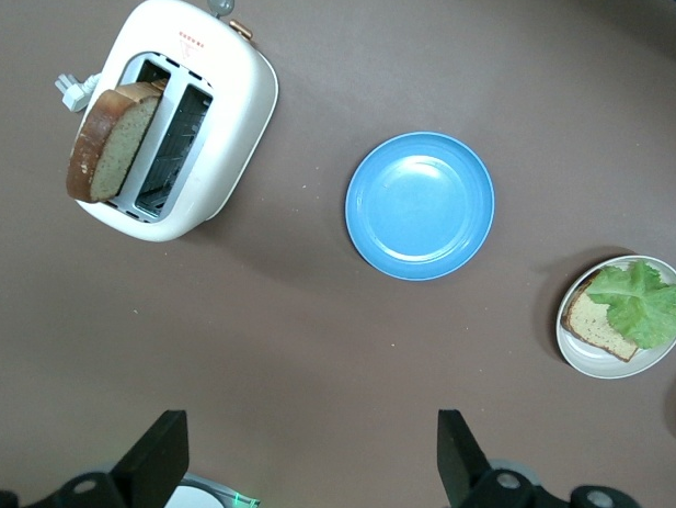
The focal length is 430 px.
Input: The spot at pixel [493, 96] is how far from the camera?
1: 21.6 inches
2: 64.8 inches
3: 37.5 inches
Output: 1
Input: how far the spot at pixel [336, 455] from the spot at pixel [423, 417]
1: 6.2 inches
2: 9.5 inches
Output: 1
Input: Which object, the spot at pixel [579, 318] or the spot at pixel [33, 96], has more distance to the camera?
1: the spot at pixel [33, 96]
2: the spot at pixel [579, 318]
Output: 2
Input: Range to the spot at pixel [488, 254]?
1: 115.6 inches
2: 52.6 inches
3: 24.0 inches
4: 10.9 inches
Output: 3
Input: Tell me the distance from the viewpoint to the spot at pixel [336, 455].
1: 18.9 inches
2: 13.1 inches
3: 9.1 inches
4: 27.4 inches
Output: 4
